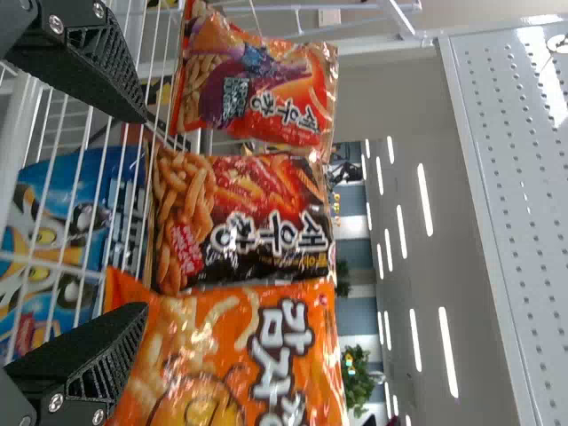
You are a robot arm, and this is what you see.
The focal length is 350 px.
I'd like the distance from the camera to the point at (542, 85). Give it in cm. Roughly 42.9 cm.
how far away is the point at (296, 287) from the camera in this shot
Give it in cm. 34.2 cm or so.
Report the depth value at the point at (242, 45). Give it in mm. The point at (242, 45) sits about 419 mm away.
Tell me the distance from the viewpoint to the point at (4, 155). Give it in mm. I'd estimate 335 mm.
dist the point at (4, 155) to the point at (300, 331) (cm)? I'd say 32.9 cm.
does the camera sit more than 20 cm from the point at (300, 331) yes
